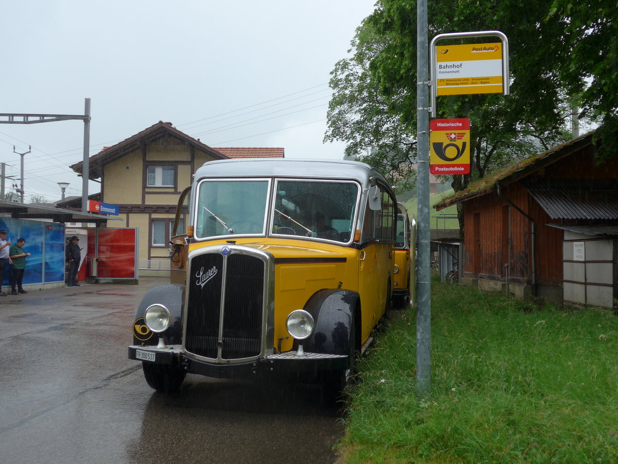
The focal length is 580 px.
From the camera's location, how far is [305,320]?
5.33 meters

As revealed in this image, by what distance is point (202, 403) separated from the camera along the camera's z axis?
595 cm

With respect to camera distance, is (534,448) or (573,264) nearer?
(534,448)

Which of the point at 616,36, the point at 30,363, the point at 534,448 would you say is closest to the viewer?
the point at 534,448

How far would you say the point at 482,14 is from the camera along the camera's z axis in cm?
1266

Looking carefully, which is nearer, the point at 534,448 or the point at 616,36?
the point at 534,448

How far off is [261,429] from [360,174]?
10.2ft

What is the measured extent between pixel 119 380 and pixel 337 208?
331cm

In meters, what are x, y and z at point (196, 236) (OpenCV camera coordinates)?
(-1.27, 0.05, 6.61)

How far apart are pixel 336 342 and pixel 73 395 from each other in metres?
2.94

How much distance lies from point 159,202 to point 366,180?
1023 inches

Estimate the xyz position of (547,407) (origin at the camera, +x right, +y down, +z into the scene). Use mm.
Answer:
(1919, 1405, 4676)

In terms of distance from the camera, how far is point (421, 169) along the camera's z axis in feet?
17.7

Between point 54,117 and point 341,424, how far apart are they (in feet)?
59.5

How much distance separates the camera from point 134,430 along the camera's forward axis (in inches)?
198

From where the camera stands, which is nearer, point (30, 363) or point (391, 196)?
point (30, 363)

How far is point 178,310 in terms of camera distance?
584 centimetres

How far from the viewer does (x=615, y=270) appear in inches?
402

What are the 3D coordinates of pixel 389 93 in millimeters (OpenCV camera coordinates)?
(2105, -3625, 15195)

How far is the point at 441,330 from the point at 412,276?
2.57 m

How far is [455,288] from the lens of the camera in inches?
689

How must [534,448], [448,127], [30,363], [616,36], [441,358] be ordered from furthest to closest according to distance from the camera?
[616,36]
[30,363]
[441,358]
[448,127]
[534,448]

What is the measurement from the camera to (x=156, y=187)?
3133 cm
